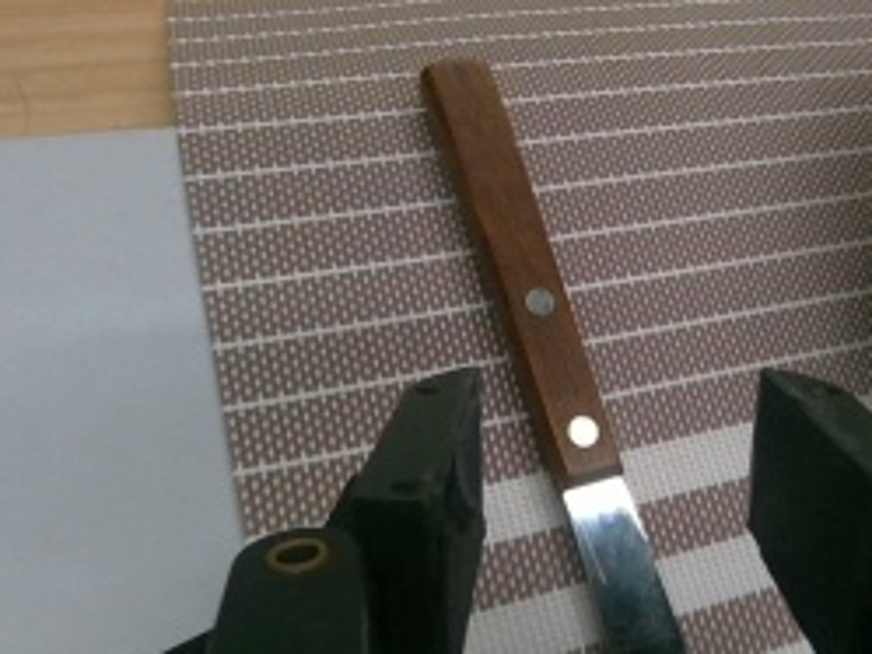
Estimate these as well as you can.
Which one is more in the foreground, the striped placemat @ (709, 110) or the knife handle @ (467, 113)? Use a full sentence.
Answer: Comparing the striped placemat @ (709, 110) and the knife handle @ (467, 113), the smaller distance from the camera belongs to the knife handle.
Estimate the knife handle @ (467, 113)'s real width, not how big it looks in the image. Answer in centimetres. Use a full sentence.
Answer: The width across the knife handle @ (467, 113) works out to 1.4 centimetres.
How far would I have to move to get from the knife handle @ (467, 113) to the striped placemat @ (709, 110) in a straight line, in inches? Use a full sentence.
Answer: In the real scene, the knife handle @ (467, 113) and the striped placemat @ (709, 110) are separated by 2.6 inches, point to point.
